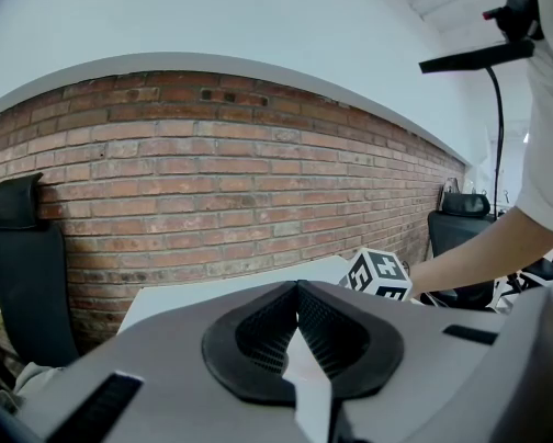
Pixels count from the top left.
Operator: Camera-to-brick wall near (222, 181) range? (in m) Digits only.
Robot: 0.525
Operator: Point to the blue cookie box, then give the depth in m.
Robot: no blue cookie box in view
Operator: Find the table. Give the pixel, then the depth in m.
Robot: (184, 298), 0.480 m
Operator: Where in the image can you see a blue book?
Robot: can't see any blue book
